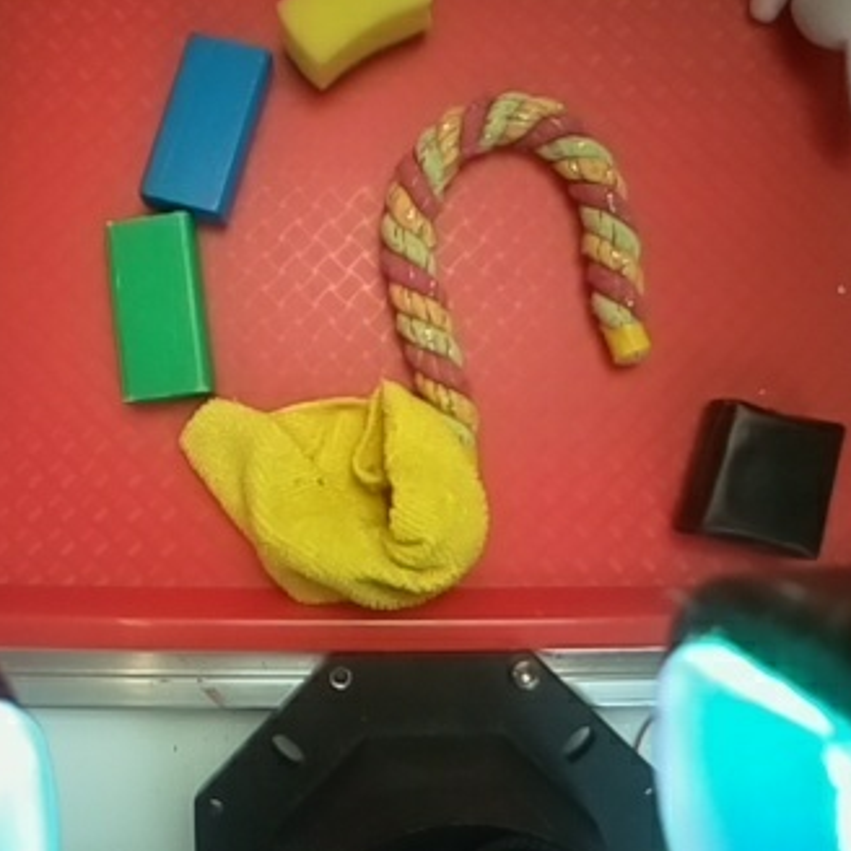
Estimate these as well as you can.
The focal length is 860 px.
How much length does the green block at column 162, row 310 have?
~0.059 metres.
What's the minimum gripper opening that fits around the green block at column 162, row 310?
~0.030 metres.
I'd like the distance from the camera to the yellow cloth.
~0.269 metres.
How far should the jaws open to grab the blue block at column 208, row 128?
~0.029 metres.
Please estimate the real-world length of the blue block at column 208, row 128, taking its longest visible dimension.
~0.060 metres.
Can you tell how far the blue block at column 208, row 128 is from the camera?
~0.279 metres.
